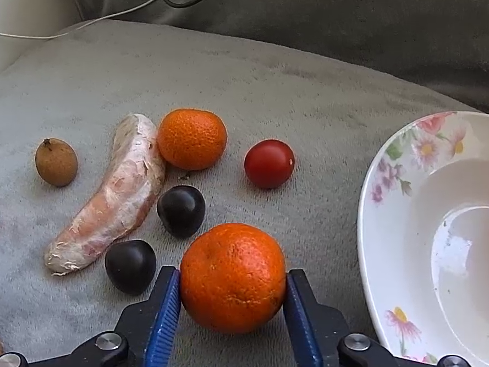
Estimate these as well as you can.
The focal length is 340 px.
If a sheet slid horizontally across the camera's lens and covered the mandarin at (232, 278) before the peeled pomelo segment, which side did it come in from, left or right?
right

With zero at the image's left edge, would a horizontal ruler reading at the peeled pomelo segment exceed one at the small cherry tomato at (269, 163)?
no

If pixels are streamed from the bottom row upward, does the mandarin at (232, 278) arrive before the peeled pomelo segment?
yes

